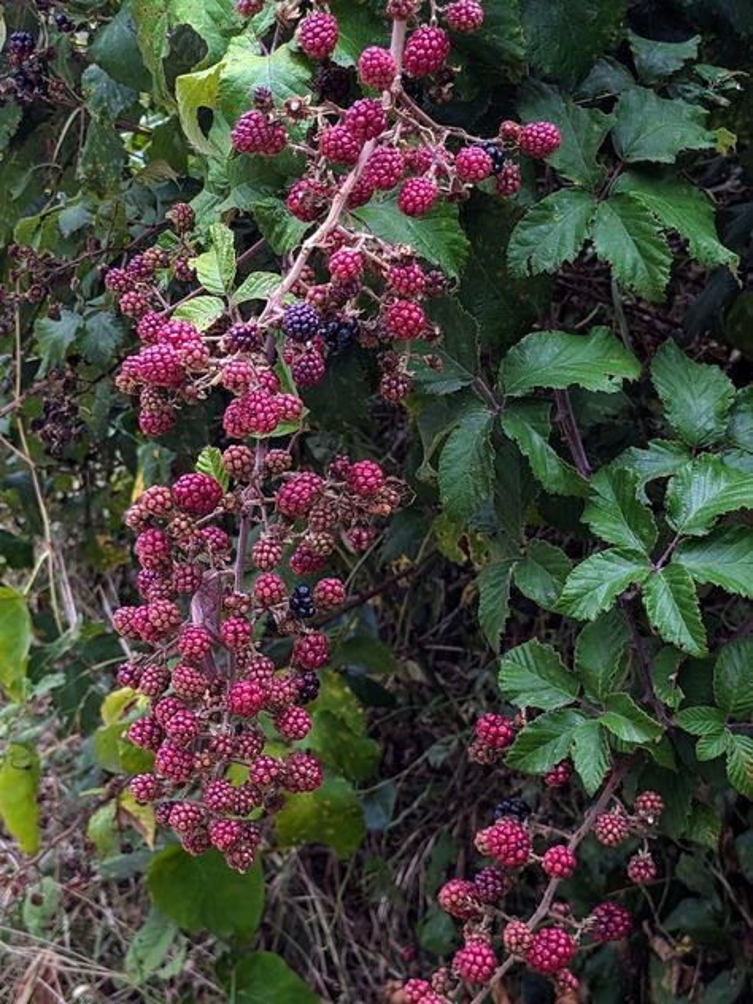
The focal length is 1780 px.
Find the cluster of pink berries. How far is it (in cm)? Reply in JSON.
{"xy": [227, 637], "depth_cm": 66.1}
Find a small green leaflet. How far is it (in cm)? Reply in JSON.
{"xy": [567, 362], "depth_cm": 76.1}
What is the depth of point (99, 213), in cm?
93.4
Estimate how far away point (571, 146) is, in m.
0.768
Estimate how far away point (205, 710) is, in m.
0.669
